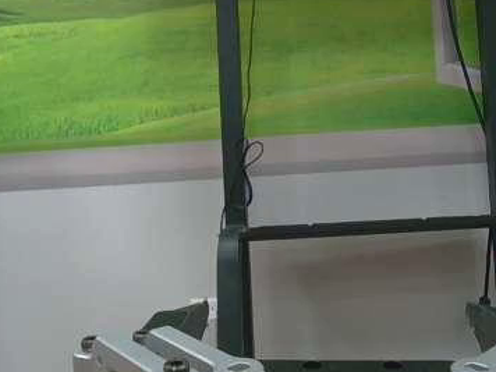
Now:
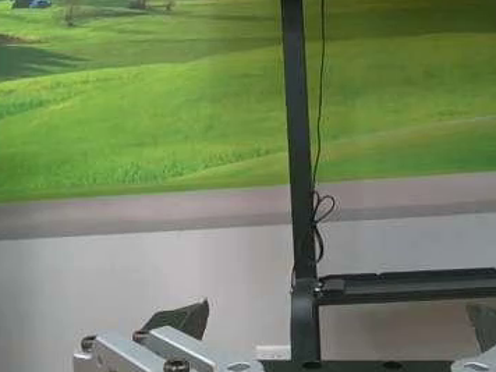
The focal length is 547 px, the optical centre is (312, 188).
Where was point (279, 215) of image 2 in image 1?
[211, 169]
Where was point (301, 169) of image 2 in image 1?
[231, 118]
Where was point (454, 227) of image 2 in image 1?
[384, 181]
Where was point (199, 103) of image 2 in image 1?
[134, 59]
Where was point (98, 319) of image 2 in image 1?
[29, 275]
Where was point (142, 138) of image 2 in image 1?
[76, 93]
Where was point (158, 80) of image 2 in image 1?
[92, 35]
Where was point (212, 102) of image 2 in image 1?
[147, 58]
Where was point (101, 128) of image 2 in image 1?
[33, 83]
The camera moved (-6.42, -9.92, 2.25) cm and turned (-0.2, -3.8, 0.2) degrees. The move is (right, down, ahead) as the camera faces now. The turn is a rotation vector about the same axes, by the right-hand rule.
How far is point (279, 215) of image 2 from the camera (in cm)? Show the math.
Same point in image 1: (211, 169)
Lens distortion: small
Without the rotation = (211, 169) rotated by (0.2, 3.8, -0.2) degrees = (248, 168)
Shift in y = 168 - 215 = -47 px
Pixels from centre = 168 - 188 = -20 px
Depth = (focal length * move down - pixels from centre * move ahead) / shift = (547 * (-9.92) - (-20) * 2.25) / (-47) = (-5426.24 - (-45)) / (-47) = -5381.24 / (-47) = 114.5 cm
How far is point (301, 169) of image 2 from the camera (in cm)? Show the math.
Same point in image 1: (231, 118)
Lens distortion: small
Without the rotation = (231, 118) rotated by (0.2, 3.8, -0.2) degrees = (267, 117)
Shift in y = 117 - 169 = -52 px
Pixels from centre = 117 - 188 = -71 px
Depth = (focal length * move down - pixels from centre * move ahead) / shift = (547 * (-9.92) - (-71) * 2.25) / (-52) = (-5426.24 - (-159.75)) / (-52) = -5266.49 / (-52) = 101.3 cm
